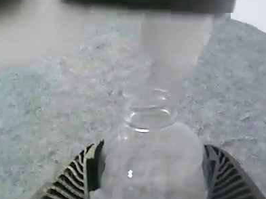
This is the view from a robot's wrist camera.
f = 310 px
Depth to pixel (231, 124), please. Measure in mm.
322 millimetres.
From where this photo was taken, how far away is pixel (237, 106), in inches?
13.5 inches.
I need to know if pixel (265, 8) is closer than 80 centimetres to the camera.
Yes.
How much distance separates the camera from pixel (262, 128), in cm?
31.8 centimetres.
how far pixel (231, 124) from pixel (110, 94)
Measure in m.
0.138 metres.
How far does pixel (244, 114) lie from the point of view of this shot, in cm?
33.3 centimetres.
